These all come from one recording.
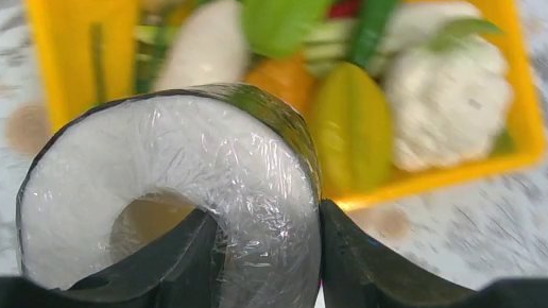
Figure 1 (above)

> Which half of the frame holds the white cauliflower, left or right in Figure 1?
right
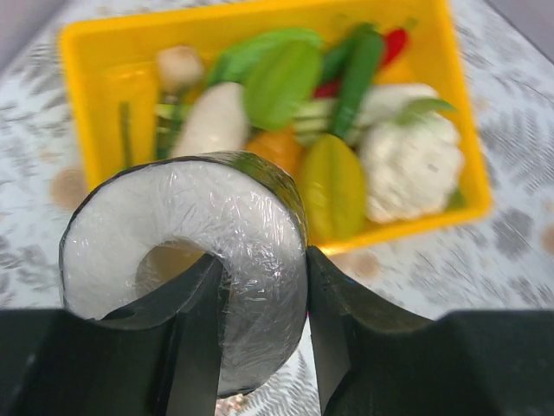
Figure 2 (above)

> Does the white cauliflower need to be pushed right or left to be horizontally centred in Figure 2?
left
